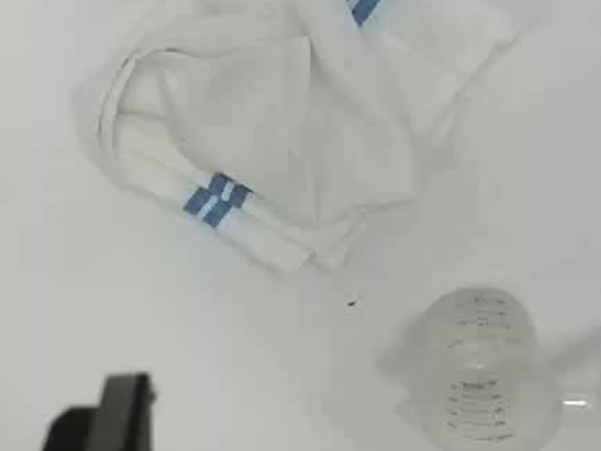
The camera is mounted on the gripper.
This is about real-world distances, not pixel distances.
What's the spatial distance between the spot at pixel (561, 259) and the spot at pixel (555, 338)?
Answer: Roughly 2.4 in.
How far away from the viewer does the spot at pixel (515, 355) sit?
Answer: Roughly 24.2 in.
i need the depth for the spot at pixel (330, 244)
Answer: Roughly 25.2 in.
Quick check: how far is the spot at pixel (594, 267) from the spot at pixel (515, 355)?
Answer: Roughly 3.0 in.
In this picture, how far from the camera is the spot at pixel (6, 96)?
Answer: Roughly 24.4 in.
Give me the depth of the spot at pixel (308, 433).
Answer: Roughly 28.5 in.
